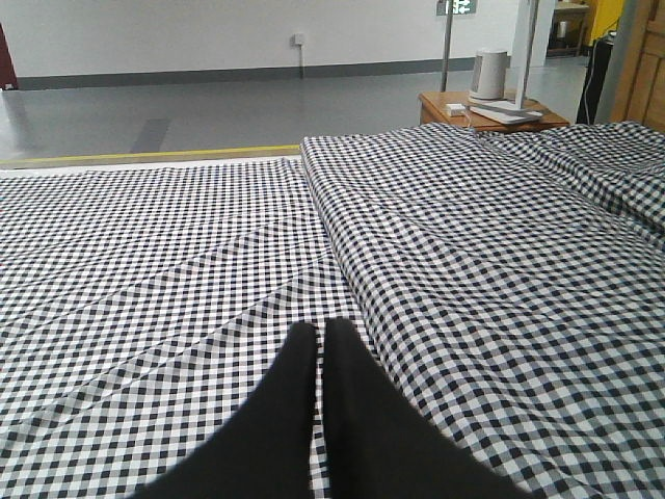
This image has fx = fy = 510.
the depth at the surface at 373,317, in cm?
The camera is 75.8 centimetres from the surface at 373,317.
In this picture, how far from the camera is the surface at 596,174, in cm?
Roughly 112.4 centimetres from the viewpoint.
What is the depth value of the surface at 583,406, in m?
The depth is 0.552 metres.
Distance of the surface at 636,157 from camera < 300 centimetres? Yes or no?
yes
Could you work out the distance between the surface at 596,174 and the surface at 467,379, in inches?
That's roughly 29.3 inches.
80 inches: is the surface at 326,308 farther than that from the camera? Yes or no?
no
